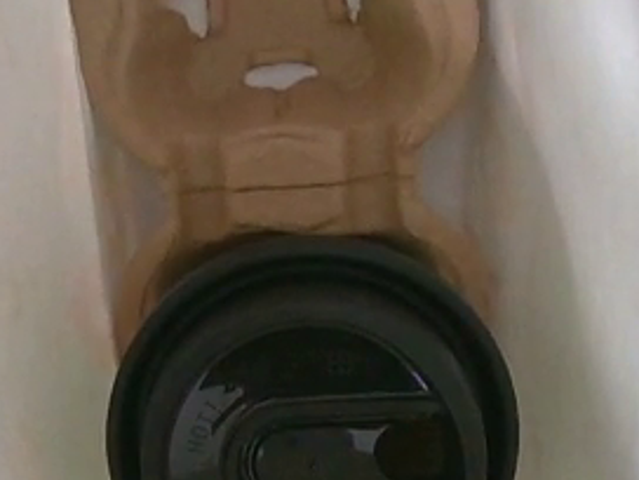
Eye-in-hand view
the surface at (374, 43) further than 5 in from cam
yes
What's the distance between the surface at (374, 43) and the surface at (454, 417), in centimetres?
13.5
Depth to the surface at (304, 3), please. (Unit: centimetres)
28.7
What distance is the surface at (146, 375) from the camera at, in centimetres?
19.0
